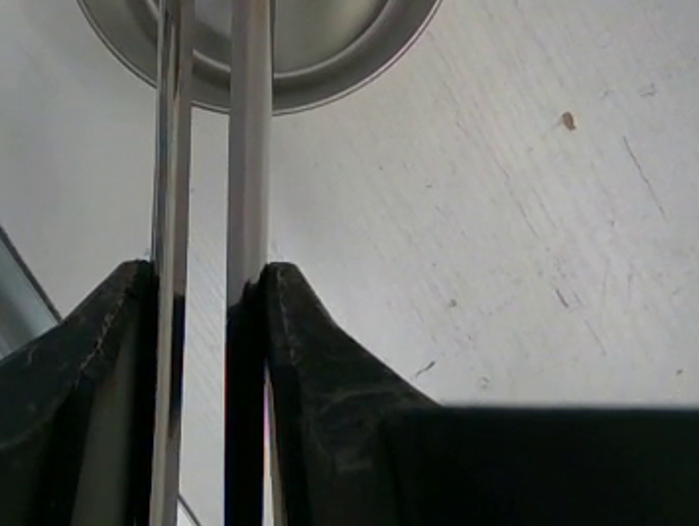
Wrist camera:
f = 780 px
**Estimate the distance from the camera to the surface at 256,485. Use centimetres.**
About 12.5 cm.

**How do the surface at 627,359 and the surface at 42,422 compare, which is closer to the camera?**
The surface at 42,422.

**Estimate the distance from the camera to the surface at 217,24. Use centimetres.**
About 27.2 cm.

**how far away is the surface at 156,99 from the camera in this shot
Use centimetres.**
About 27.8 cm.

